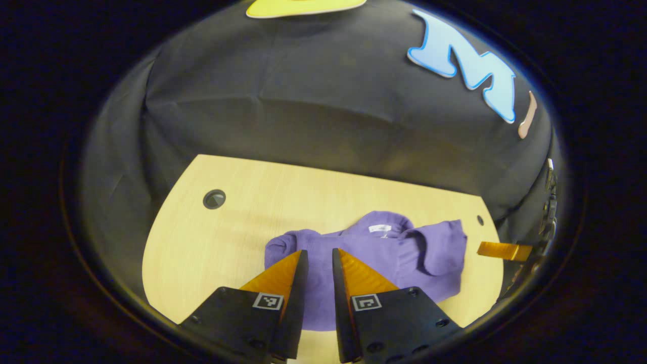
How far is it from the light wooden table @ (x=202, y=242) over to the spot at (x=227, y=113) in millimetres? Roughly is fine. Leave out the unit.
363
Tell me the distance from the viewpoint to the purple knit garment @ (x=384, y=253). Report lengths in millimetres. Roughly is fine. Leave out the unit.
246
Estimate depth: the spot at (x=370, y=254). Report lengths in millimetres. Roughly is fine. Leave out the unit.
238
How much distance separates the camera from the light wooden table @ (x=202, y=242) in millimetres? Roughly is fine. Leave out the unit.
235
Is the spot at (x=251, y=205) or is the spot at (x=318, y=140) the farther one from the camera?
spot at (x=318, y=140)
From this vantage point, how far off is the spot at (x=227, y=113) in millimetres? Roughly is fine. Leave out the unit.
337
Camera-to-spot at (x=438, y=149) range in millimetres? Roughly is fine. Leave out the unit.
378
